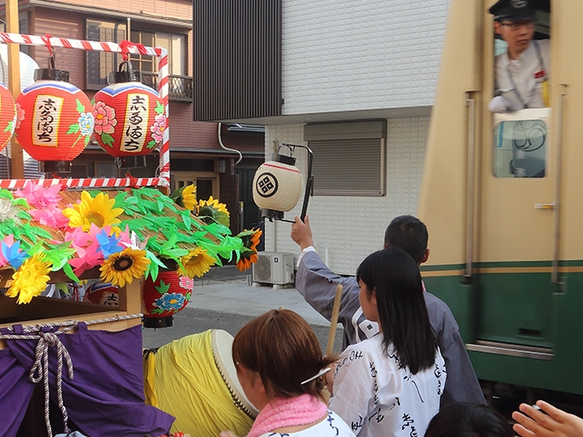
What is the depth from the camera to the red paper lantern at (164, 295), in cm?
434.4
